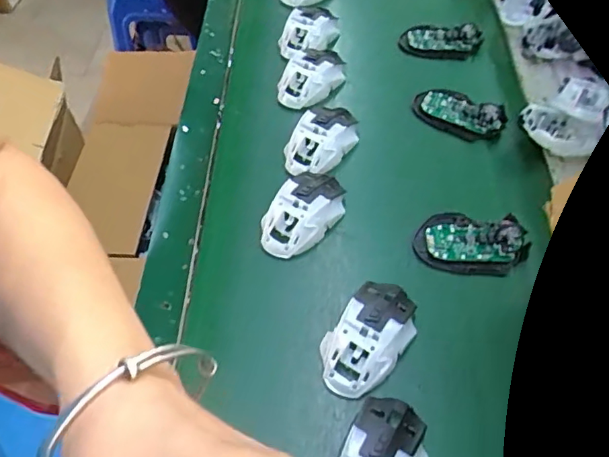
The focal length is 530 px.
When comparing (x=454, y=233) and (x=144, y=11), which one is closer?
(x=454, y=233)

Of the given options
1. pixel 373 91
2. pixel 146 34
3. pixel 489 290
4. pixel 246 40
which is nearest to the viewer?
pixel 489 290

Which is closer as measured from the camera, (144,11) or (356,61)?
(356,61)

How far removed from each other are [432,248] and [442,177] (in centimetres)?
12.3

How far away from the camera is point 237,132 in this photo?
724mm

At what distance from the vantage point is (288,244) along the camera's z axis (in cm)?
55.5

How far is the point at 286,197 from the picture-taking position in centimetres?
56.2

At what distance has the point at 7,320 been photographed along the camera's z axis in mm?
230

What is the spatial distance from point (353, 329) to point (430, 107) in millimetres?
337

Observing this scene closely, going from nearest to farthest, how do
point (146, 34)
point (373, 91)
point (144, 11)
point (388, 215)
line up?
point (388, 215), point (373, 91), point (144, 11), point (146, 34)

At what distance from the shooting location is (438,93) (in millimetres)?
682

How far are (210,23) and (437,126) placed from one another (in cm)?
39.0

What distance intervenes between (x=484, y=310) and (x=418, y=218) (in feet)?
0.401

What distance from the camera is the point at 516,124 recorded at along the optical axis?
2.090ft

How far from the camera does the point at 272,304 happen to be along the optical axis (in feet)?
1.851

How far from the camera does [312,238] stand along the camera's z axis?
55.1cm

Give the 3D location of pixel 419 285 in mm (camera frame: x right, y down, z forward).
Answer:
(117, 59, 541)

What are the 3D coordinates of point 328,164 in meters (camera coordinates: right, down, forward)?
(0.028, -0.075, 0.620)

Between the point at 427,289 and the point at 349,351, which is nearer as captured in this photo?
the point at 349,351

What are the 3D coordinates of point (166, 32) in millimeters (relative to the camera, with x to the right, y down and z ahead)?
(-436, -618, 1671)

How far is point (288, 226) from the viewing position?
0.558 meters

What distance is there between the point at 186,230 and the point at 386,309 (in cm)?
23.2

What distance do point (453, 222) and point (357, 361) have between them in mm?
194
